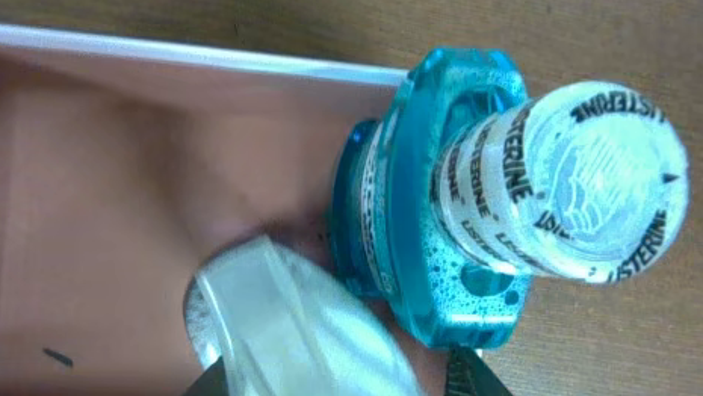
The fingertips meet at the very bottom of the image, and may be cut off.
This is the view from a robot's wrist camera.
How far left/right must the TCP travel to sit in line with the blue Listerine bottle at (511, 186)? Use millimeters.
right 28 mm

